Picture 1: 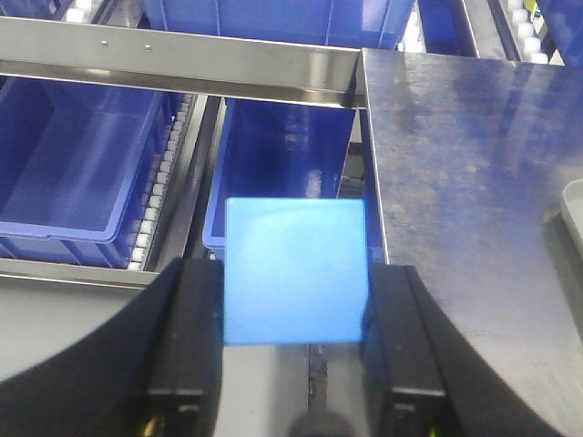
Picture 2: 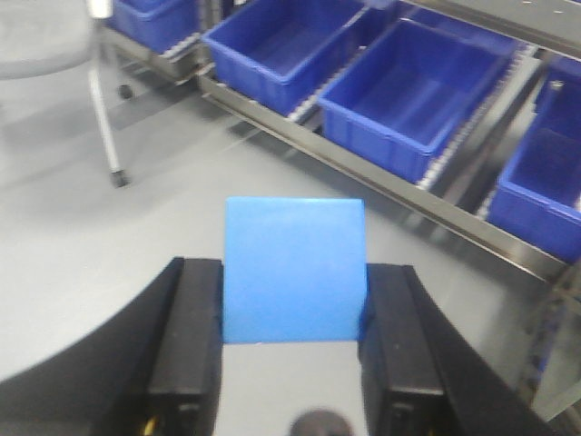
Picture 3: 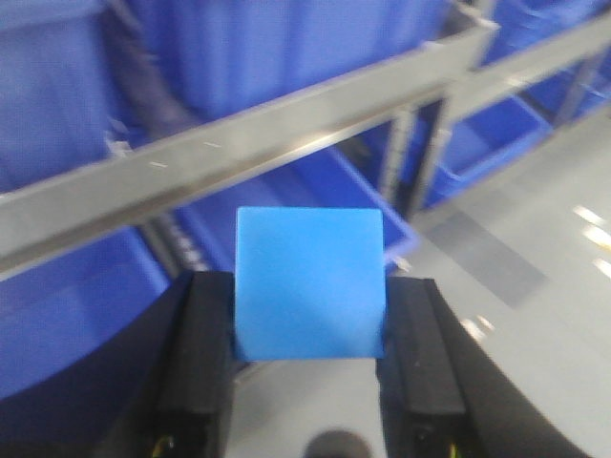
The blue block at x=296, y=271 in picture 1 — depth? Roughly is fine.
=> 107 mm
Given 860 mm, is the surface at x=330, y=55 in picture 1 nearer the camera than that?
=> yes
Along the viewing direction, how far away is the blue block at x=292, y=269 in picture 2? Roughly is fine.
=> 120 mm
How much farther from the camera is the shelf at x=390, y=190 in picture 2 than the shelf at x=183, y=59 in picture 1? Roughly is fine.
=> 684 mm
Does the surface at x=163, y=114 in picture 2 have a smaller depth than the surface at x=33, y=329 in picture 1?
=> no
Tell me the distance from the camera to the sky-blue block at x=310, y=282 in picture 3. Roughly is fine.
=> 117 mm
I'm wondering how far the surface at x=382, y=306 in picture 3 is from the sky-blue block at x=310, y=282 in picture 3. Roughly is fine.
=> 18 mm
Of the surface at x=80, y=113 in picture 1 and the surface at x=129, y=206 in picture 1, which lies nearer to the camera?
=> the surface at x=129, y=206 in picture 1
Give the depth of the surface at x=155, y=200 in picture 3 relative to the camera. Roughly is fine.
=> 530 mm
